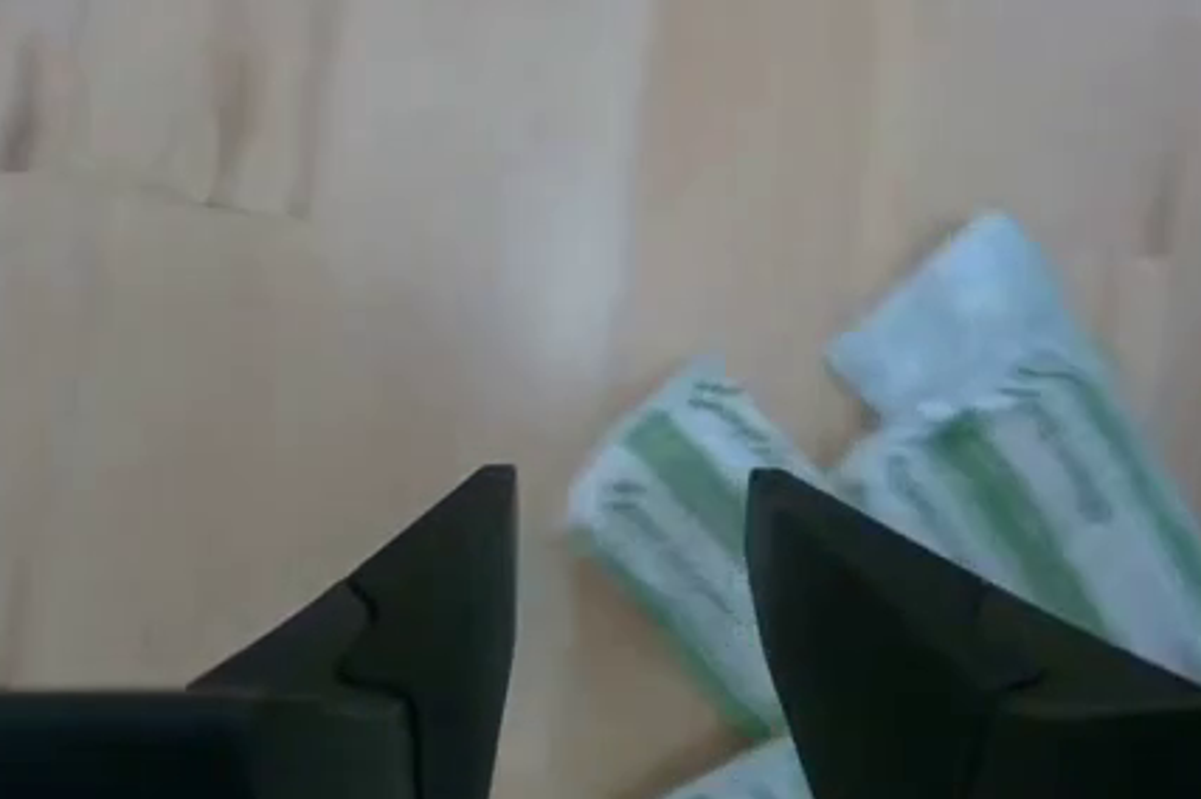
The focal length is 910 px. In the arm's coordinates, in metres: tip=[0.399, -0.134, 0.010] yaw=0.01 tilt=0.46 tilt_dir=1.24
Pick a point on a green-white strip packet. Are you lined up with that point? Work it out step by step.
Green-white strip packet: pixel (662, 482)
Spot straight below the gripper: (579, 479)
Offset right in the picture ≈ 0.014 m
Offset up in the picture ≈ 0.000 m
Picture right, in the arm's axes = (cos(yaw), sin(yaw)) = (cos(0.01), sin(0.01)) = (1.000, 0.010)
Picture up, in the arm's axes = (-sin(yaw), cos(yaw)) = (-0.010, 1.000)
Move = offset right × picture right + offset up × picture up = 0.014 × (1.000, 0.010) + 0.000 × (-0.010, 1.000) = (0.014, 0.000) m
Goal = tip + move = (0.399, -0.134) + (0.014, 0.000) = (0.413, -0.134) m
Length of the move = √(0.014² + 0.000²) = 0.014 m
Lined up (within 0.02 m)? 0.014 < 0.02, so yes
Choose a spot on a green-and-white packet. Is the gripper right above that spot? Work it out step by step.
Green-and-white packet: pixel (1005, 468)
Spot straight below the gripper: (579, 479)
Offset right in the picture ≈ 0.076 m
Offset up in the picture ≈ 0.001 m
Picture right, in the arm's axes = (cos(yaw), sin(yaw)) = (cos(0.01), sin(0.01)) = (1.000, 0.010)
Picture up, in the arm's axes = (-sin(yaw), cos(yaw)) = (-0.010, 1.000)
Move = offset right × picture right + offset up × picture up = 0.076 × (1.000, 0.010) + 0.001 × (-0.010, 1.000) = (0.076, 0.002) m
Goal = tip + move = (0.399, -0.134) + (0.076, 0.002) = (0.475, -0.132) m
Length of the move = √(0.076² + 0.002²) = 0.076 m
Lined up (within 0.02 m)? 0.076 ≥ 0.02, so no
